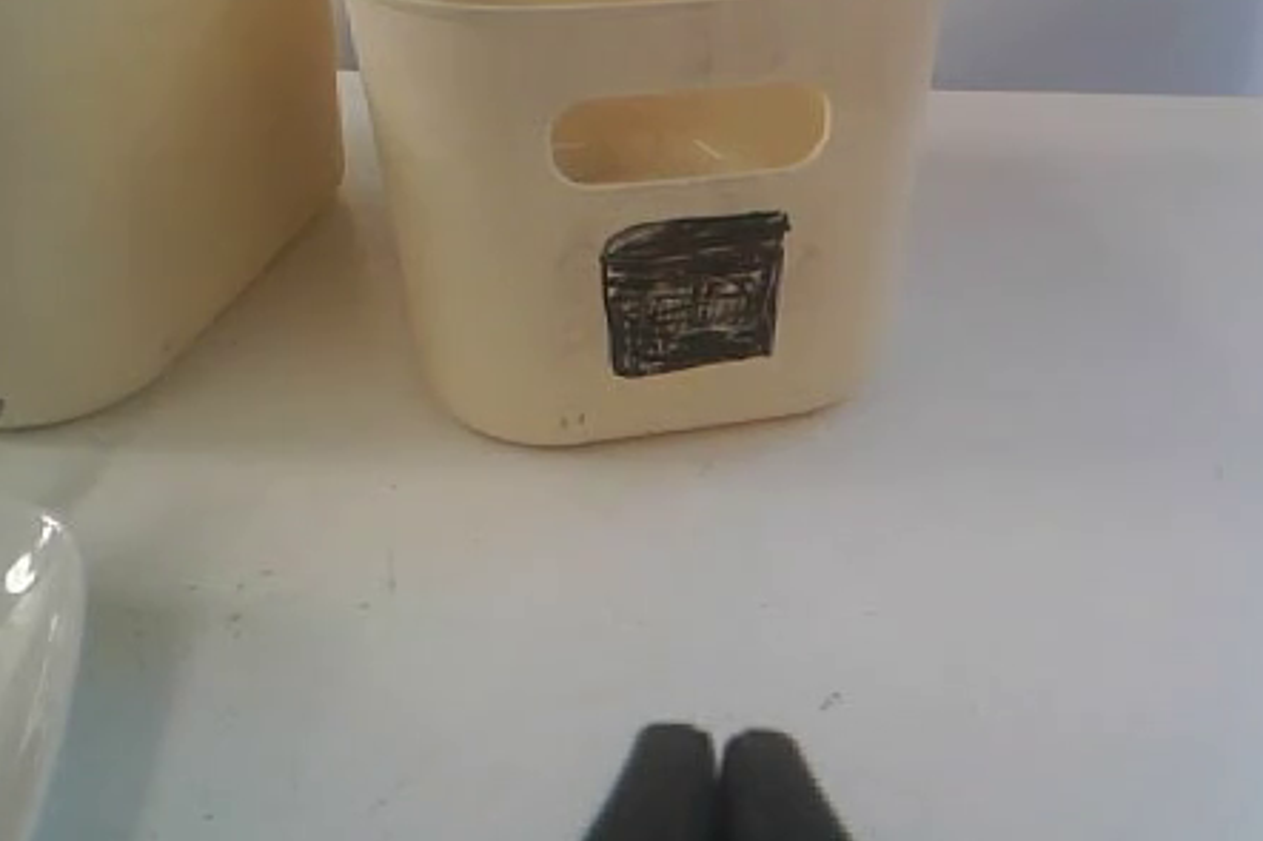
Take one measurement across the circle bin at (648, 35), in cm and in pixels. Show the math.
Real size ≈ 15.4 cm
Opposite edges: (377, 132), (916, 132)
Apparent size = 916 - 377 = 539 px
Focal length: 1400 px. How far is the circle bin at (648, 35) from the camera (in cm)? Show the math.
Depth = focal length · real size / apparent size = 1400 · 15.4 / 539 = 40.0 cm
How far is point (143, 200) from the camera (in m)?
0.444
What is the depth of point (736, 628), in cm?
38.5
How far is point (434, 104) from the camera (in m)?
0.375
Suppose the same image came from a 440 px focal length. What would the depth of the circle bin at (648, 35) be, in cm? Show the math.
Depth = focal length · real size / apparent size = 440 · 15.4 / 539 = 12.6 cm
